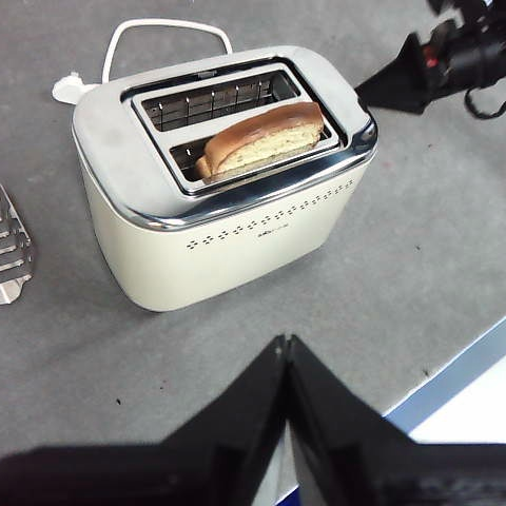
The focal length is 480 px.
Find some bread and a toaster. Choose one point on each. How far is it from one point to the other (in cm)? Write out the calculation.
Bread: at (286, 131), depth: about 36.0 cm
Toaster: at (183, 237), depth: about 35.6 cm
Gap in the image plane: about 11.1 cm
Depth gap = 36.0 - 35.6 = 0.4 cm
Total distance = sqrt(gap in the image plane^2 + depth gap^2) = sqrt(11.1^2 + 0.4^2) = 11.1 cm
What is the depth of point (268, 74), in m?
0.448
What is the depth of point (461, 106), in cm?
76.9
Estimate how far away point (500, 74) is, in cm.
48.9
